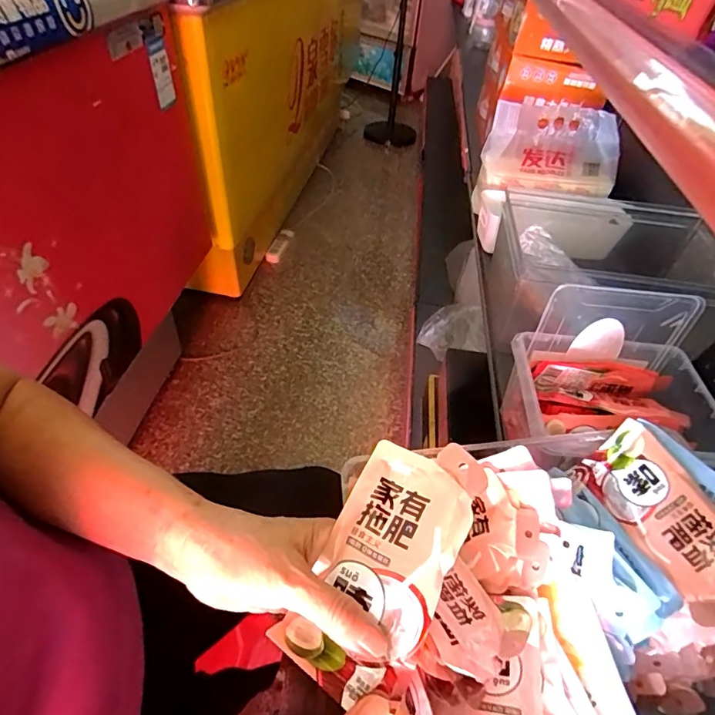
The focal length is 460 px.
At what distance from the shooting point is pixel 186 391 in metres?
1.27

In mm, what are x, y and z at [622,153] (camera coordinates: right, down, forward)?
(514, -395, 894)

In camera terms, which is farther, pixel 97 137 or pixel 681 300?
pixel 97 137

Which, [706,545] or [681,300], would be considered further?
[681,300]

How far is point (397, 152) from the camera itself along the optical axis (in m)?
2.62

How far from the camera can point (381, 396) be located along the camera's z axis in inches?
50.94

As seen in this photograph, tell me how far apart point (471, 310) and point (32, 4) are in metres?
0.95

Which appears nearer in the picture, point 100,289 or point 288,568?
point 288,568

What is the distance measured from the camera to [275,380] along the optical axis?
1.31 m

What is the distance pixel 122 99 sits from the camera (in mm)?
755

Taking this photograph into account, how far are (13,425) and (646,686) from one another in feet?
1.72

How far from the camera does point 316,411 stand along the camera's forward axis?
123.9cm

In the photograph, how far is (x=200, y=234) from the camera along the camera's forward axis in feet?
3.87

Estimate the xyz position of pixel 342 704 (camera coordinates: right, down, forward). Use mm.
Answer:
(-7, 169, 224)

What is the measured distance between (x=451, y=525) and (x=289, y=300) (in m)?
1.37

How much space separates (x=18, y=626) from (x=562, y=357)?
0.53 m

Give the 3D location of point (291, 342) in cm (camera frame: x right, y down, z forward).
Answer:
(-20.2, -4.6, 141.8)

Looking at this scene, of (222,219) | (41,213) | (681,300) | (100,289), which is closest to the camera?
(681,300)

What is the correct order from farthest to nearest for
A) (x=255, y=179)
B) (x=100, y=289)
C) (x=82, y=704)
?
(x=255, y=179)
(x=100, y=289)
(x=82, y=704)

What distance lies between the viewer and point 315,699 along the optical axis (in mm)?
225

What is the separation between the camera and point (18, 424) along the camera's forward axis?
1.053ft

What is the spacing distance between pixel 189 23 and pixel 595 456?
1.06 metres

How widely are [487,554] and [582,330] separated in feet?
0.94
